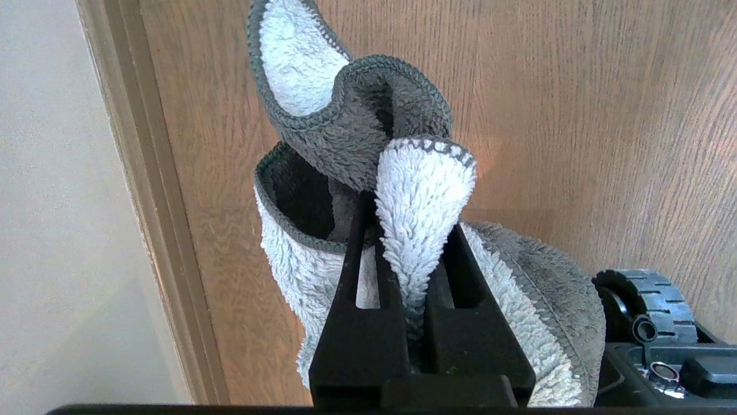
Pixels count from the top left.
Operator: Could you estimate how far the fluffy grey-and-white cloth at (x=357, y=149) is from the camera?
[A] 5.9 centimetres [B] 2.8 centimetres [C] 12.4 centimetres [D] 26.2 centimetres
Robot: C
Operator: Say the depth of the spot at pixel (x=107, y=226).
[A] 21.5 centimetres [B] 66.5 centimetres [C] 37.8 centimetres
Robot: C
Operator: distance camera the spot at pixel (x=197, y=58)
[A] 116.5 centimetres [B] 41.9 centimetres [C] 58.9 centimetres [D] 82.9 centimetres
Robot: B
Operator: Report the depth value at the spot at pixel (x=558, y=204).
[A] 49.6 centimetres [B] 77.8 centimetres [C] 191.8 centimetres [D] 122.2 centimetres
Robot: A
